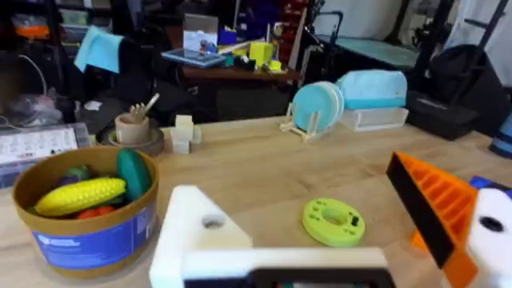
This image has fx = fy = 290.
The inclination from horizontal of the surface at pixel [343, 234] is 7°.
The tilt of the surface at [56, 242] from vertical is 7°.
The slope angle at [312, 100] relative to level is 80°.
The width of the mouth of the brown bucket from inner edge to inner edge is 13.4 cm.
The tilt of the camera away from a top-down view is 64°.
